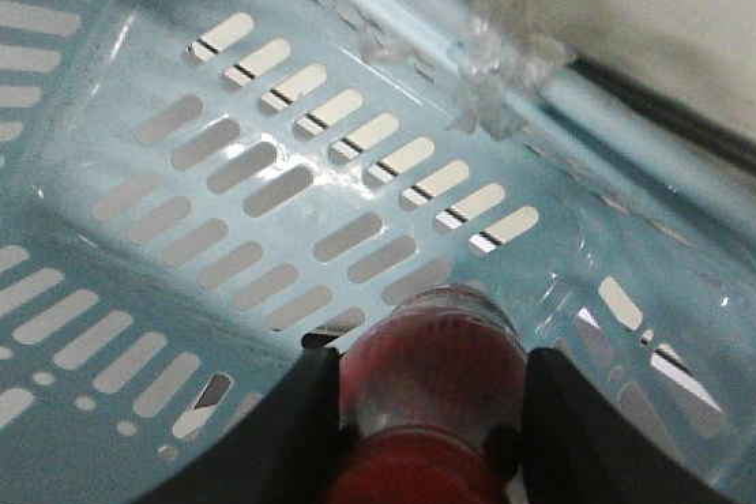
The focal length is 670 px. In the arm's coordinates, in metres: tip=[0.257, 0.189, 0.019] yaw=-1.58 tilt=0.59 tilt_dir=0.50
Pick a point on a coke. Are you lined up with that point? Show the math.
Coke: at (433, 375)
Going straight down, the gripper lands at: (432, 396)
Offset right in the image ≈ 0.001 m
Offset up in the image ≈ 0.004 m
Image right, in the arm's axes = (cos(yaw), sin(yaw)) = (cos(-1.58), sin(-1.58)) = (-0.009, -1.000)
Image up, in the arm's axes = (-sin(yaw), cos(yaw)) = (1.000, -0.009)
Move = offset right × image right + offset up × image up = 0.001 × (-0.009, -1.000) + 0.004 × (1.000, -0.009) = (0.004, -0.001) m
Target = tip + move = (0.257, 0.189) + (0.004, -0.001) = (0.261, 0.188) m
Length of the move = √(0.004² + (-0.001)²) = 0.004 m
Lined up (within 0.02 m)? 0.004 < 0.02, so yes
